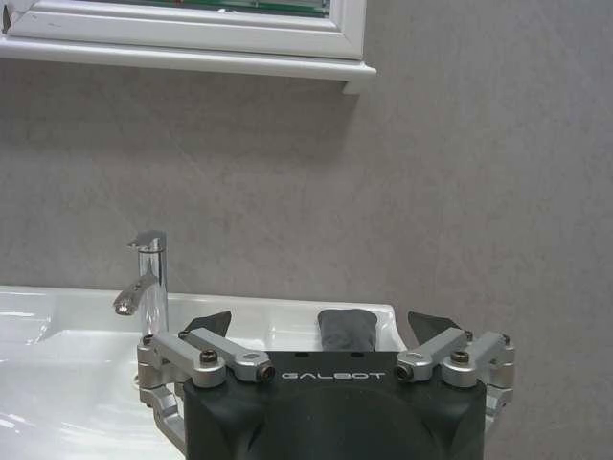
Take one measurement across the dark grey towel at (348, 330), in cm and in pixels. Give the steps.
Real span ~ 8.7 cm
Edge pixels: (320, 330), (375, 330)
Span in pixels = 375 - 320 = 55 px
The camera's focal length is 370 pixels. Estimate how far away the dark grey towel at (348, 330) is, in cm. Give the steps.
Depth = focal length * real span / span in pixels = 370 * 8.7 / 55 = 58.5 cm
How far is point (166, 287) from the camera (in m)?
0.597
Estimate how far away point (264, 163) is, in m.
0.629
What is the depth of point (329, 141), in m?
0.624
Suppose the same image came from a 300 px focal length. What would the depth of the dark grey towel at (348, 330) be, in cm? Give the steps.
Depth = focal length * real span / span in pixels = 300 * 8.7 / 55 = 47.5 cm
